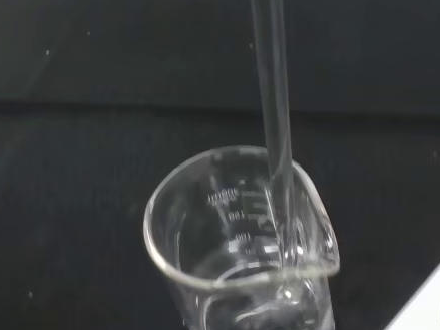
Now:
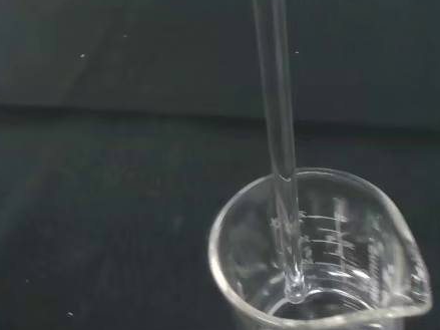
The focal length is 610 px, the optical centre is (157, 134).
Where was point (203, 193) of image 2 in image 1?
[160, 179]
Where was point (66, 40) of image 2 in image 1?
[33, 37]
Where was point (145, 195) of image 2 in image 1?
[105, 182]
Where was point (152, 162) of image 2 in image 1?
[112, 152]
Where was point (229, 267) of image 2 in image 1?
[165, 241]
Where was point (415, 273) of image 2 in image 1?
[327, 239]
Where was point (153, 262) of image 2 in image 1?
[111, 245]
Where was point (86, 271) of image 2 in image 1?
[47, 256]
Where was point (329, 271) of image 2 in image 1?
[265, 244]
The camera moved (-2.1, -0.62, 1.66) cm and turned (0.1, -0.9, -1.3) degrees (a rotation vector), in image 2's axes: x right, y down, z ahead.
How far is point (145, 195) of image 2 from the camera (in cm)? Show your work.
In image 1: (105, 182)
Lens distortion: small
Corrected for the turn = (105, 182) rotated by (-0.1, 0.9, 1.3) degrees = (114, 182)
Parallax in x = 114 − 145 = -31 px
Pixels from centre = 114 − 157 = -43 px
Depth = (focal length × move right − pixels from centre × move ahead) / parallax = (610 × (-2.1) − (-43) × 1.66) / (-31) = (-1281 − (-71.38)) / (-31) = -1209.62 / (-31) = 39.0 cm
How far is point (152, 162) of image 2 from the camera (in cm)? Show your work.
In image 1: (112, 152)
Lens distortion: small
Corrected for the turn = (112, 152) rotated by (-0.1, 0.9, 1.3) degrees = (121, 152)
Parallax in x = 121 − 152 = -31 px
Pixels from centre = 121 − 157 = -36 px
Depth = (focal length × move right − pixels from centre × move ahead) / parallax = (610 × (-2.1) − (-36) × 1.66) / (-31) = (-1281 − (-59.76)) / (-31) = -1221.24 / (-31) = 39.4 cm
